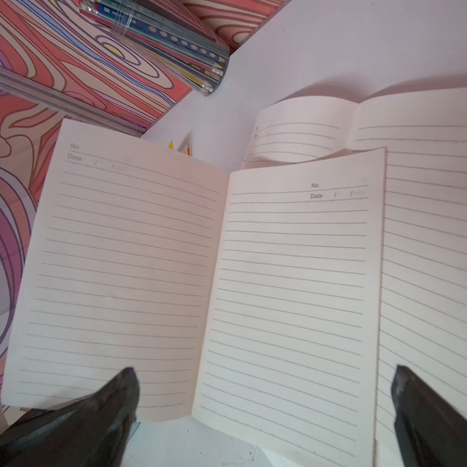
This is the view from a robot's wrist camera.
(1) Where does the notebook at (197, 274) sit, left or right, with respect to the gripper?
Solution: Left
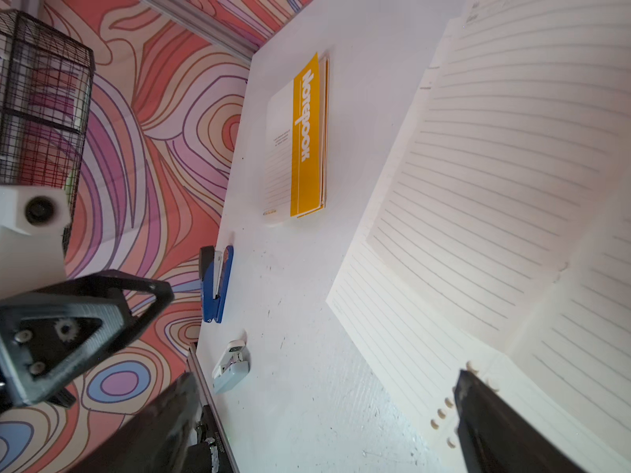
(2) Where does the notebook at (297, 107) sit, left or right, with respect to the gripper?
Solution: Left
